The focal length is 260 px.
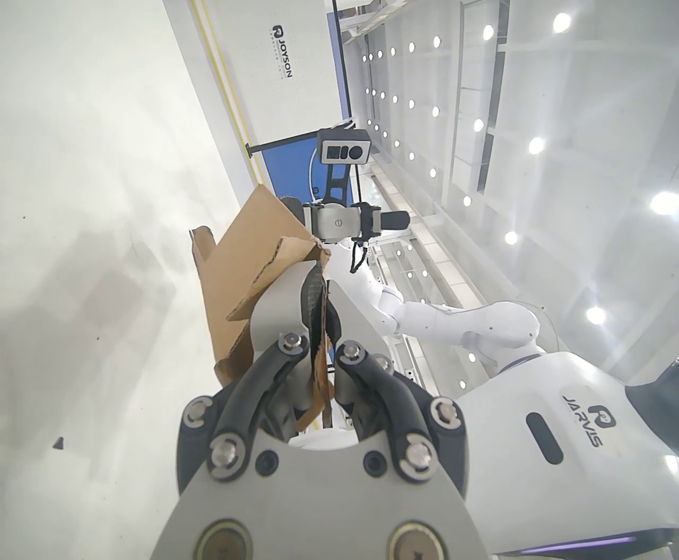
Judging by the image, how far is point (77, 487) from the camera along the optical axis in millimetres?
151

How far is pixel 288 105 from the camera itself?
8.013 ft

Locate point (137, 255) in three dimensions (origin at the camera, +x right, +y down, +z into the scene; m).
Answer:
(-0.191, -0.030, 0.252)

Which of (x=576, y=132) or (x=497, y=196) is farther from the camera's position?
(x=497, y=196)

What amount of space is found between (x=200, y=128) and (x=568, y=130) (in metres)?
4.896

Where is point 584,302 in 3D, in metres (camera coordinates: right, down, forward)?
(3.938, 0.255, 3.600)

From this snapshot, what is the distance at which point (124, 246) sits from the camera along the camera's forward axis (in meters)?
0.238

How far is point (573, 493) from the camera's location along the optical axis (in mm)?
276

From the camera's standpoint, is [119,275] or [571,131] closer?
[119,275]

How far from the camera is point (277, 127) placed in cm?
256.8

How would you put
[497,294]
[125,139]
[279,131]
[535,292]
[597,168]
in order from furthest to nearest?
1. [497,294]
2. [535,292]
3. [597,168]
4. [279,131]
5. [125,139]

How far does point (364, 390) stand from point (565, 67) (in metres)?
5.200

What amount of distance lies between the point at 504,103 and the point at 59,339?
19.187 feet

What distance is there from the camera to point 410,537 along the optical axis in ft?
0.147

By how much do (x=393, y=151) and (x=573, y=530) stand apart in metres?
8.228

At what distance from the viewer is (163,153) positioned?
0.320m

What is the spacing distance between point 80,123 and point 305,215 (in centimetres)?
22.7

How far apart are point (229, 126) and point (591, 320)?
5.479m

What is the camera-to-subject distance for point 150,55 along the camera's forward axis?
0.311 meters

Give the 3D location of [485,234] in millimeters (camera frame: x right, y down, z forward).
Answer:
(3350, -1047, 5165)

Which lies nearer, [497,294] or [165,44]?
[165,44]

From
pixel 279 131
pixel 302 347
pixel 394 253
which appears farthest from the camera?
pixel 394 253

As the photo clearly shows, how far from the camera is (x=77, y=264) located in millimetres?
187
